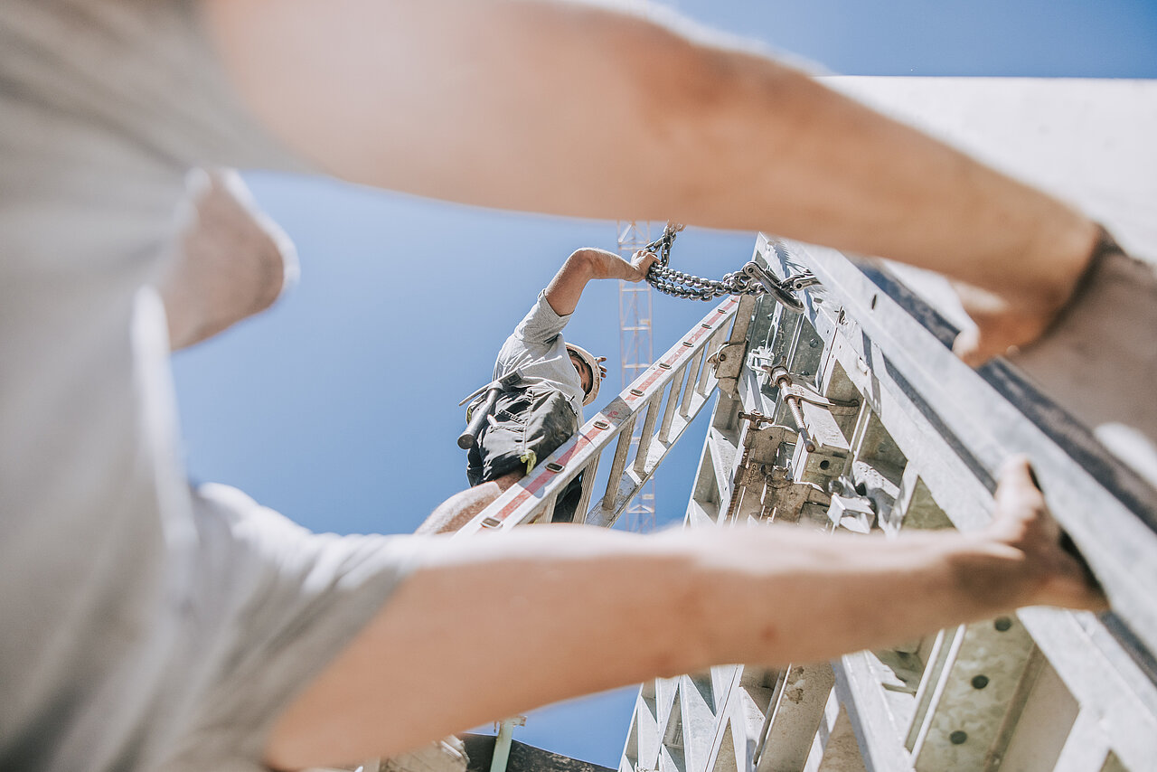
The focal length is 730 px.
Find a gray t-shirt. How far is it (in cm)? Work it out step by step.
Location: (541, 354)
Endpoints: (523, 317), (579, 425)
Size in the image = sqrt((579 - 523)**2 + (425 - 317)**2) = 122 px
Physical size ~ 43.3 cm
Distance = focal length * physical size / size in the image = 730 * 43.3 / 122 = 259.1 cm
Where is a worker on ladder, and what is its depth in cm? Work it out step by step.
Location: (535, 392)
Endpoints: (456, 529), (606, 251)
Size in the image = sqrt((606 - 456)**2 + (529 - 251)**2) = 316 px
Physical size ~ 104.6 cm
Distance = focal length * physical size / size in the image = 730 * 104.6 / 316 = 241.6 cm
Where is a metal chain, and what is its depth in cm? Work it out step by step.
Location: (724, 285)
Endpoints: (653, 267), (817, 283)
Size in the image = sqrt((817 - 653)**2 + (283 - 267)**2) = 165 px
Physical size ~ 54.2 cm
Distance = focal length * physical size / size in the image = 730 * 54.2 / 165 = 239.8 cm
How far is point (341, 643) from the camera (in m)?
0.84
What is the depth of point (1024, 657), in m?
1.18
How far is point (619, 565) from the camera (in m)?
0.87
